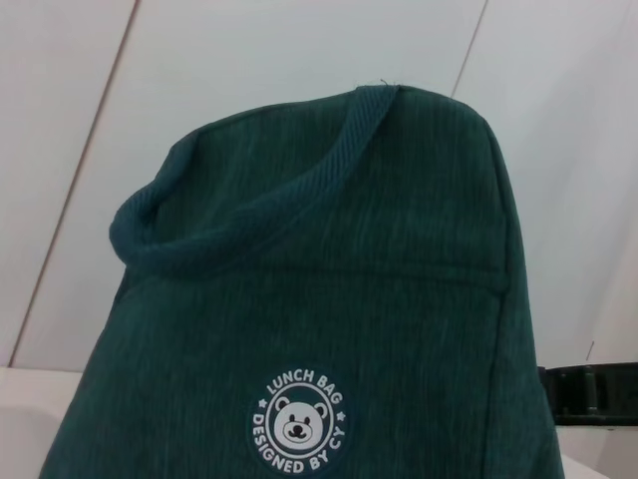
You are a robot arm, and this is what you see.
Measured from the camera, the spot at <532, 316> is 0.950 metres away.
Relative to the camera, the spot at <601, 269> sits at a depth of 1.082 metres.
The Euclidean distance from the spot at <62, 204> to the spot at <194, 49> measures 0.147 metres.
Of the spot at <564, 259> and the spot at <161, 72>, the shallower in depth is the spot at <161, 72>.
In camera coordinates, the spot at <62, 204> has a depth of 0.416 metres.
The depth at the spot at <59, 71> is 0.392 metres.
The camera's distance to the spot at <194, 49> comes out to 0.449 metres.
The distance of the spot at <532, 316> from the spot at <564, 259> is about 0.107 metres.
